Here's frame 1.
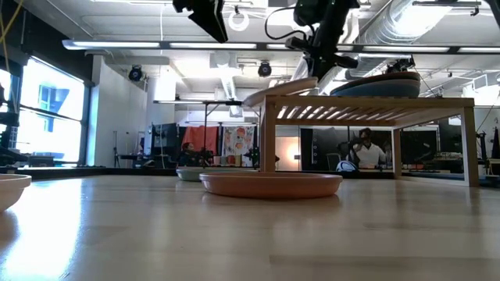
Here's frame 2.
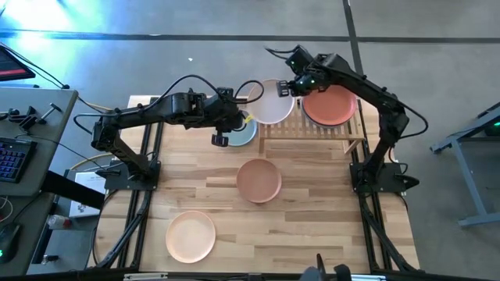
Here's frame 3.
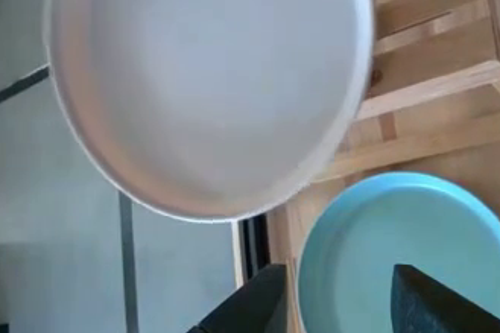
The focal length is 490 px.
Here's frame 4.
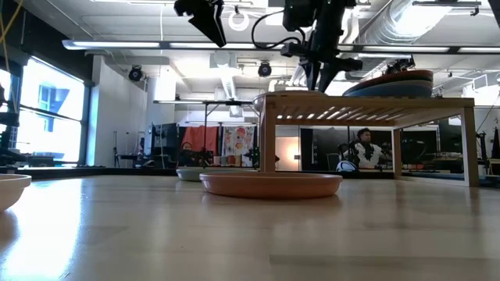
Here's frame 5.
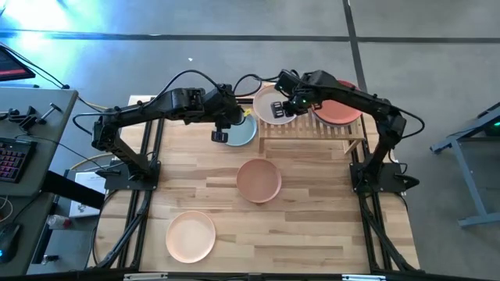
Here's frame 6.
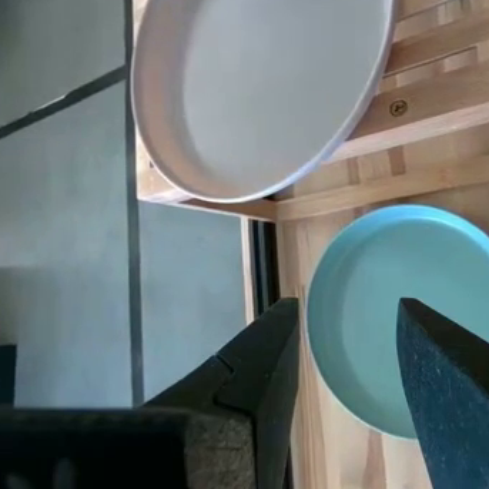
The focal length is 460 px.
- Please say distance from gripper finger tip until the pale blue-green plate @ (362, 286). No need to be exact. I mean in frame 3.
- 31 cm
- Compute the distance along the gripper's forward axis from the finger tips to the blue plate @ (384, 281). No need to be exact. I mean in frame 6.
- 27 cm
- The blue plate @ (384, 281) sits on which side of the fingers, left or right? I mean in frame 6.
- right
